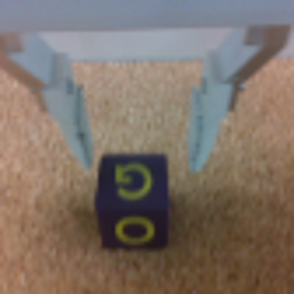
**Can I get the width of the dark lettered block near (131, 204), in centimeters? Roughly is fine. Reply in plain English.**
A grasp on the dark lettered block near (131, 204) requires a jaw opening of about 3 cm.

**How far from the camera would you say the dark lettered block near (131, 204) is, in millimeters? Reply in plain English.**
The dark lettered block near (131, 204) is at a depth of 174 mm.

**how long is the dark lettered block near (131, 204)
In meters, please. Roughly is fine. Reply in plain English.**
Taking its longest dimension, the dark lettered block near (131, 204) measures about 0.05 m.

